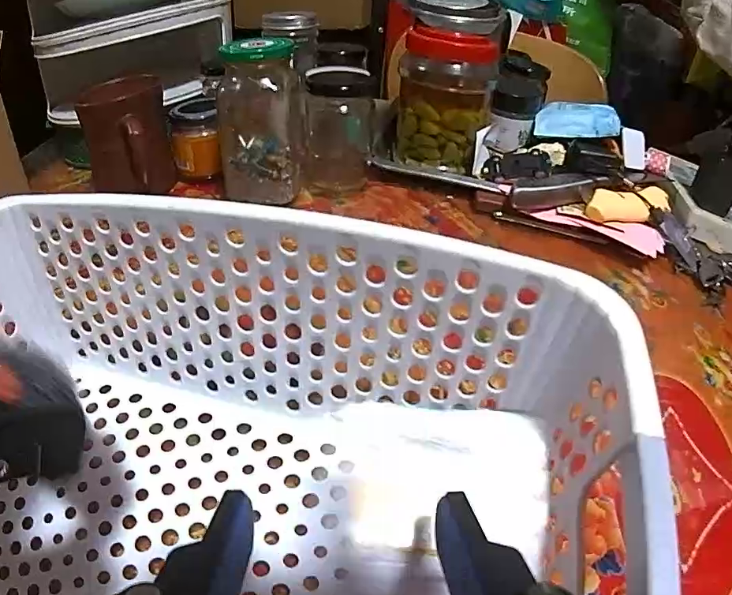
camera-nearest of the surface at <599, 305> and the surface at <610, 503>:
The surface at <599, 305>.
more remote of the surface at <94, 400> and the white perforated basket at <602, 308>:
The surface at <94, 400>.
depth reading for the surface at <278, 19>:
16.9 inches.
